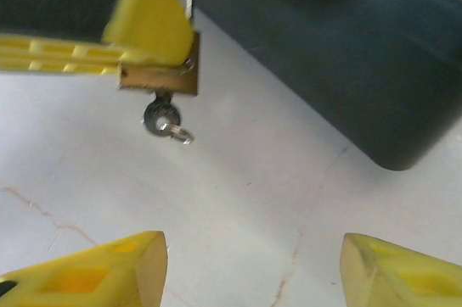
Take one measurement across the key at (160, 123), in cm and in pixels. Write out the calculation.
Physical size ≈ 1.4 cm
Opposite edges: (147, 130), (180, 113)
Size in pixels = √((180 - 147)² + (130 - 113)²) = 37 px
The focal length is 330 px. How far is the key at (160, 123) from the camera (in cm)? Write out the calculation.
Depth = focal length × physical size / size in pixels = 330 × 1.4 / 37 = 12.5 cm
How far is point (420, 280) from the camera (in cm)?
7.2
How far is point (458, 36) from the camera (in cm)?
7.7
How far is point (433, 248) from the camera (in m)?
0.147
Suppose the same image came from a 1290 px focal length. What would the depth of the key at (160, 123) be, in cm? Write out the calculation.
Depth = focal length × physical size / size in pixels = 1290 × 1.4 / 37 = 48.8 cm
